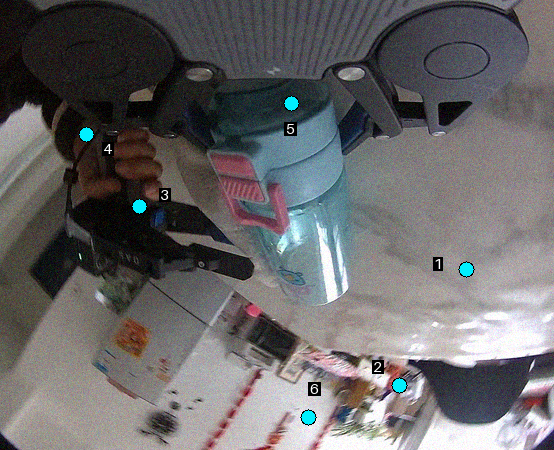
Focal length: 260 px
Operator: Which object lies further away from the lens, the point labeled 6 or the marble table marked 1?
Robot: The point labeled 6.
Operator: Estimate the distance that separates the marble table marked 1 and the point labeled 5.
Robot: 16.3 centimetres.
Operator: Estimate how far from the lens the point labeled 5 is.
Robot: 9.3 centimetres.
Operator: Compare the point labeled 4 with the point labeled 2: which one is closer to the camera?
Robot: The point labeled 4.
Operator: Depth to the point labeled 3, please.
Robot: 19.6 centimetres.
